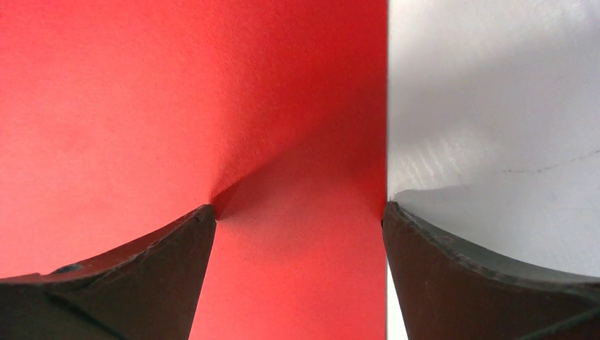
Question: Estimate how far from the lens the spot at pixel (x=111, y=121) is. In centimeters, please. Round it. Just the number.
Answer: 14

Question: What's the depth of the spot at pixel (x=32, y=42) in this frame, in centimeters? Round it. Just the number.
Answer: 14

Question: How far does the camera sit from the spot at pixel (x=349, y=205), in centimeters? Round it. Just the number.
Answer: 15

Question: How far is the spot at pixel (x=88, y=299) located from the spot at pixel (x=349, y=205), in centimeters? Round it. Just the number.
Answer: 11

